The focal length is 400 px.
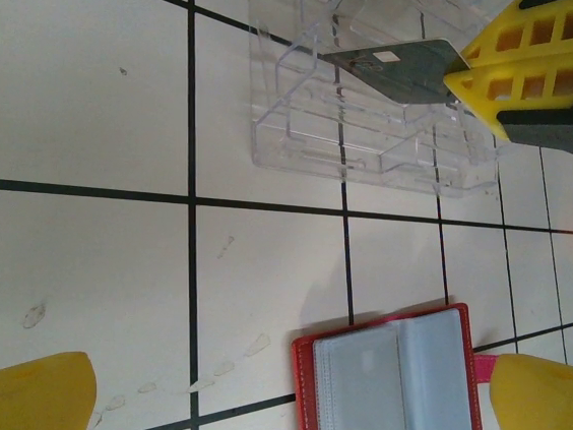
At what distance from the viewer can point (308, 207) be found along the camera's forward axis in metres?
0.231

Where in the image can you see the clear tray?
(369, 123)

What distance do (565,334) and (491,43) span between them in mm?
371

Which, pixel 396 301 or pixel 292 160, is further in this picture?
pixel 396 301

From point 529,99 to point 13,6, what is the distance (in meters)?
0.203

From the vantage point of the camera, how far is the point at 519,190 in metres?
0.393

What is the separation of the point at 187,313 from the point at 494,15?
42.4cm

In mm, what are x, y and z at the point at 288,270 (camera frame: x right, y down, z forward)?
(1, 30, 216)

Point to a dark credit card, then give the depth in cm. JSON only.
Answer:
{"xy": [395, 66], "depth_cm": 18.5}

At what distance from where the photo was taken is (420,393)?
248 mm

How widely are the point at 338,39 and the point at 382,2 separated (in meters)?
0.066

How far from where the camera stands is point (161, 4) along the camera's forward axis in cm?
19.6

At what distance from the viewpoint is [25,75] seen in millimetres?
157

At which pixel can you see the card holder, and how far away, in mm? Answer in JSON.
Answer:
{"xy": [388, 398], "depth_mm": 228}

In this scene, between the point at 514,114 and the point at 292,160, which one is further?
the point at 292,160

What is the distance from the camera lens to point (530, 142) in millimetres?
172

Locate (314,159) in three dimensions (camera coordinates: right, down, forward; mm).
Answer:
(16, -33, 239)

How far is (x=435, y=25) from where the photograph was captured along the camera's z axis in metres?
0.342

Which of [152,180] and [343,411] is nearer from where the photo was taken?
[152,180]

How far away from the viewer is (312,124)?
241mm
